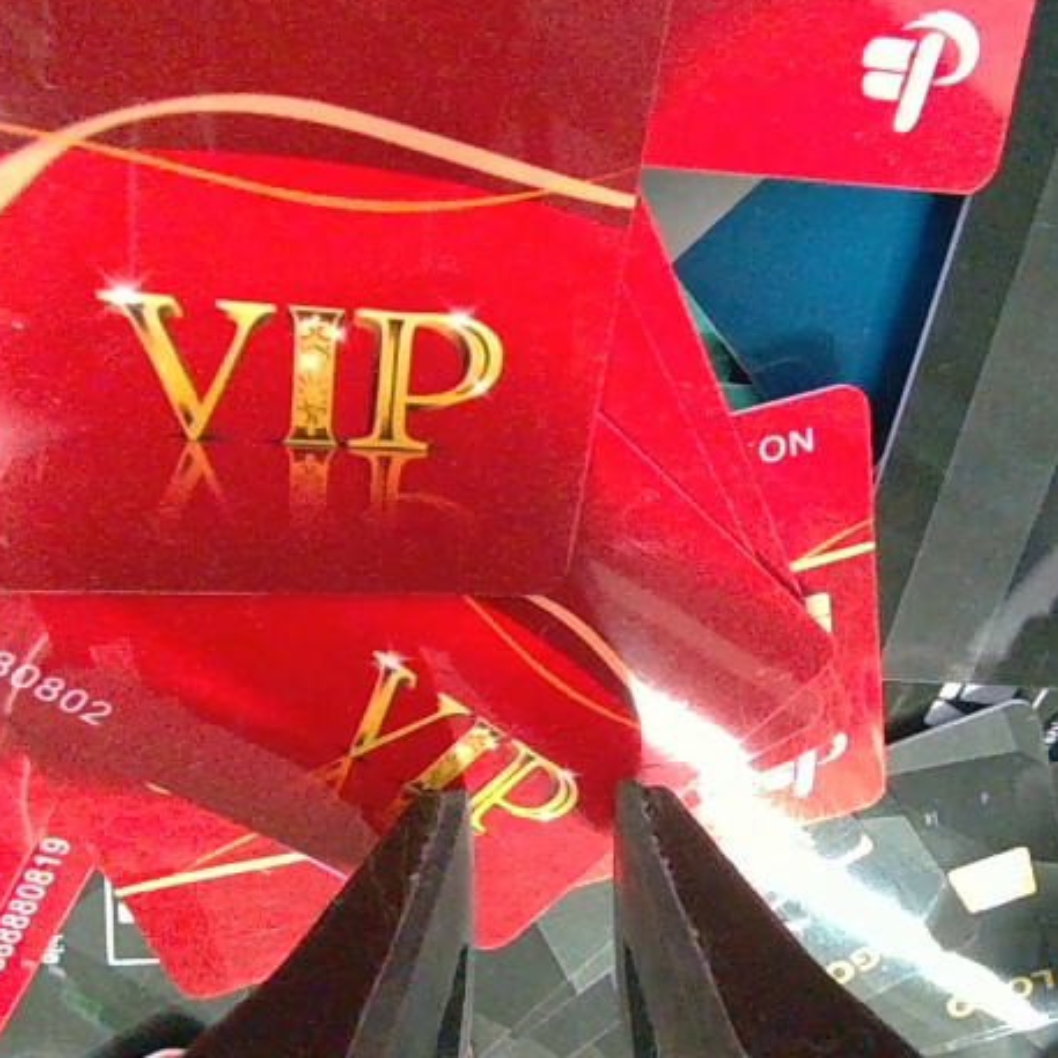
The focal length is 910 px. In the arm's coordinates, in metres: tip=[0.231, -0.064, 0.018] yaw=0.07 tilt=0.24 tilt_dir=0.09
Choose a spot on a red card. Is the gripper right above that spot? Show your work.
Red card: at (820, 63)
Spot straight below the gripper: (538, 821)
Offset right in the picture ≈ 0.025 m
Offset up in the picture ≈ 0.073 m
Picture right, in the arm's axes = (cos(yaw), sin(yaw)) = (cos(0.07), sin(0.07)) = (0.998, 0.070)
Picture up, in the arm's axes = (-sin(yaw), cos(yaw)) = (-0.070, 0.998)
Move = offset right × picture right + offset up × picture up = 0.025 × (0.998, 0.070) + 0.073 × (-0.070, 0.998) = (0.020, 0.075) m
Target = tip + move = (0.231, -0.064) + (0.020, 0.075) = (0.251, 0.011) m
Length of the move = √(0.020² + 0.075²) = 0.078 m
Lined up (within 0.02 m)? 0.078 ≥ 0.02, so no
